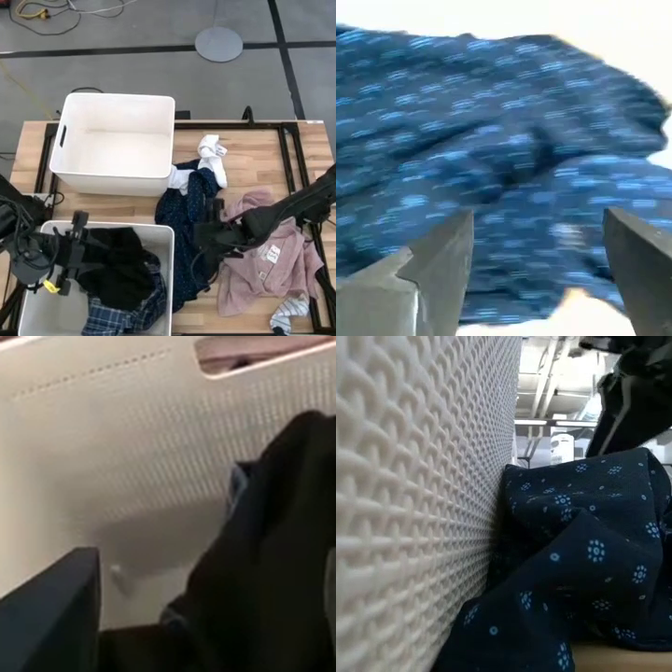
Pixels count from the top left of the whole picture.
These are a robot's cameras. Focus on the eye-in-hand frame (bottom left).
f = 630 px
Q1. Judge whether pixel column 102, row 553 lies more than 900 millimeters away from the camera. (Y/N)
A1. N.

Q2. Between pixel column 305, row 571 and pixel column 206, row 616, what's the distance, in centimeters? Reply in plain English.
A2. Between pixel column 305, row 571 and pixel column 206, row 616, the distance is 4.6 centimeters.

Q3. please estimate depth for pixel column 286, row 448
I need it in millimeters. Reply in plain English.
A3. Pixel column 286, row 448 is at a depth of 242 millimeters.

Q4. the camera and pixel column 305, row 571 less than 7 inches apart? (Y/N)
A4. N.

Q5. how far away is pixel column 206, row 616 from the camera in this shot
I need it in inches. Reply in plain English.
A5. The distance from the camera to pixel column 206, row 616 is 9.5 inches.

